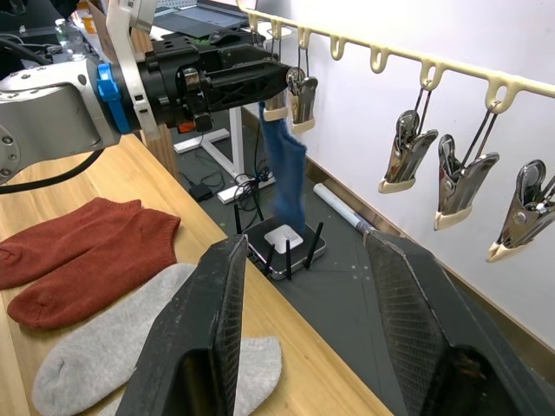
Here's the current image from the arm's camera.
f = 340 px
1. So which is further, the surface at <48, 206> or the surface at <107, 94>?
surface at <48, 206>
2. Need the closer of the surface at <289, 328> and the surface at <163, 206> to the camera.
surface at <289, 328>
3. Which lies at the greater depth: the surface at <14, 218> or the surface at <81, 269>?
surface at <14, 218>
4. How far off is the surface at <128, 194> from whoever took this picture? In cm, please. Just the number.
53.3
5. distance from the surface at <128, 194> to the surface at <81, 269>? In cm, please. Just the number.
16.9
